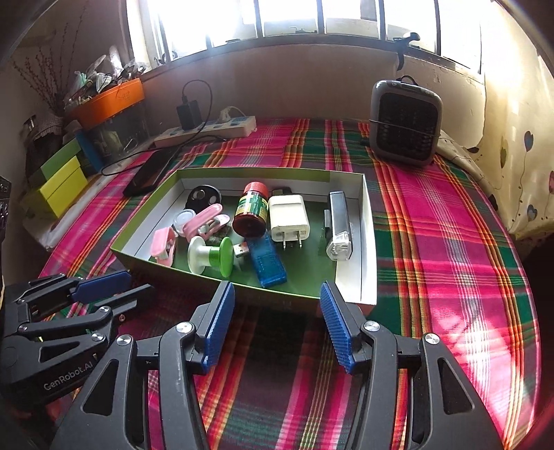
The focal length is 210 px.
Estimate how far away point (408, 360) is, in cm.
6.1
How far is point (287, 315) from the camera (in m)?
0.154
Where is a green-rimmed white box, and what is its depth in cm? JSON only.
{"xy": [308, 266], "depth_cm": 18.1}
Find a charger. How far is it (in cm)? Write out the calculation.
Position in the image: (289, 222)
Edge pixels: (270, 222), (307, 220)
Size in the image = √((307 − 270)² + (222 − 220)²) = 37 px
True size ≈ 3.2 cm
Depth = focal length × true size / size in the image = 210 × 3.2 / 37 = 18.2 cm
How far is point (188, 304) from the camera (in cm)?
16.6
